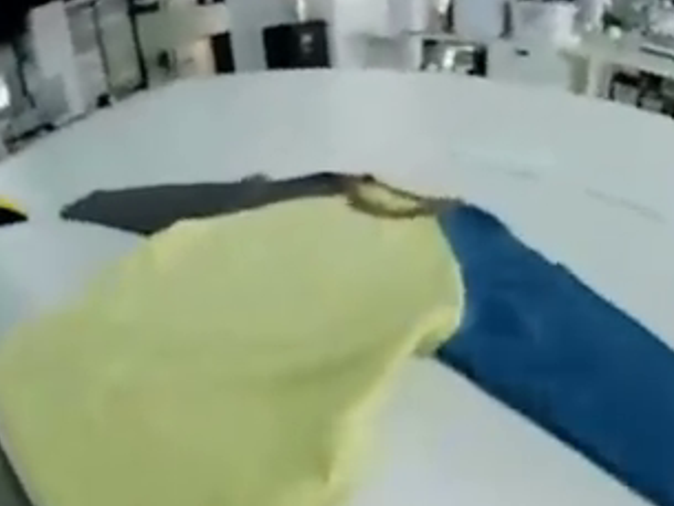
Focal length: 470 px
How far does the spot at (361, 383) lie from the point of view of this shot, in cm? roughly 26.8 cm
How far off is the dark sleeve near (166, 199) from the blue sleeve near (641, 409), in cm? roughly 57.2 cm
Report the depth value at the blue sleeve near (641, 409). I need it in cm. roughly 22.0 cm
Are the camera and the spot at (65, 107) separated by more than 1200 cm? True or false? false
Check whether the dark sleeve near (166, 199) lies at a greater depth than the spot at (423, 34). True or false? false
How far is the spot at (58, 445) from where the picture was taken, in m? roughly 0.256 m
